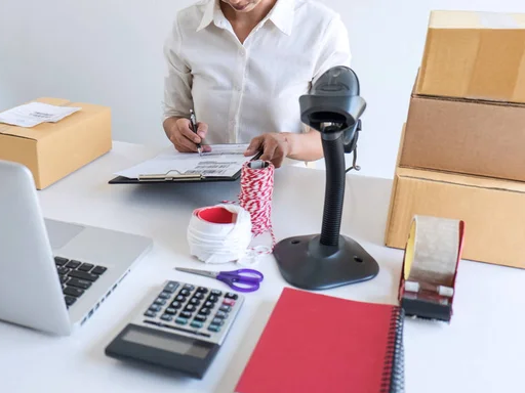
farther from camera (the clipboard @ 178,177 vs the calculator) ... clipboard
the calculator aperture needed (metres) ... 0.12
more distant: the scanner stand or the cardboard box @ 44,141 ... cardboard box
